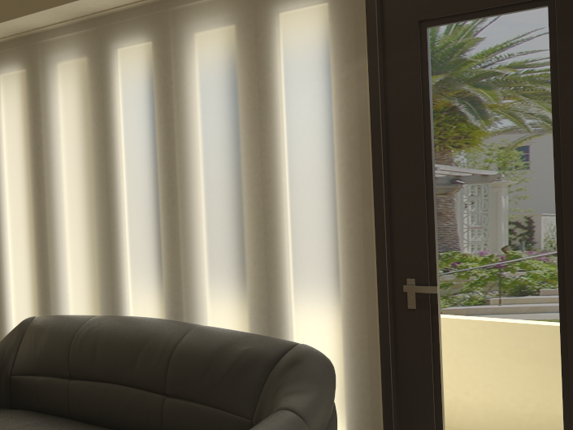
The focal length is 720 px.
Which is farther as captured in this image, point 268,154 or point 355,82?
point 268,154

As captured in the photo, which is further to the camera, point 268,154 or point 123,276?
point 123,276

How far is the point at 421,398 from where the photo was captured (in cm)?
315

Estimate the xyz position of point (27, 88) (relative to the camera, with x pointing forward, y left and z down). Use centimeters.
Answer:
(445, 163, -80)

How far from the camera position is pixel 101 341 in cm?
363

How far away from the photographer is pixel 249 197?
354cm

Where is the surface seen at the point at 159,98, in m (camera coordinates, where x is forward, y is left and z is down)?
(3.84, 0.68, -0.62)

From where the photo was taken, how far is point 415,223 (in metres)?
3.12

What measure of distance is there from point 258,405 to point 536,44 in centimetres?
185

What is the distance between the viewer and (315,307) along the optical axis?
11.0ft

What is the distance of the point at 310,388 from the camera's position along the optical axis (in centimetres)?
300

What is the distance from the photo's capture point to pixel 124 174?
158 inches

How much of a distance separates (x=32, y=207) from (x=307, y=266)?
2.05 metres

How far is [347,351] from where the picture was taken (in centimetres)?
329

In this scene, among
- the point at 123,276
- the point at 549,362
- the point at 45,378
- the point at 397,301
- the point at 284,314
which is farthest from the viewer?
the point at 123,276

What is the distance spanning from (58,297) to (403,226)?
7.63 ft

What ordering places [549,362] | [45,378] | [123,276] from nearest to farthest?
[549,362] → [45,378] → [123,276]

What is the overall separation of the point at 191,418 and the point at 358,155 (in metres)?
1.39

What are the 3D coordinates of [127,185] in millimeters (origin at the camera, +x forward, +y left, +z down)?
(4007, 894, -164)

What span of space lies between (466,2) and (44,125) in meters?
2.66

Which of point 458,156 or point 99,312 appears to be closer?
point 458,156

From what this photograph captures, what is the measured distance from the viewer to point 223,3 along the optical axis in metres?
3.57

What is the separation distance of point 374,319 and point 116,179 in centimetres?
173
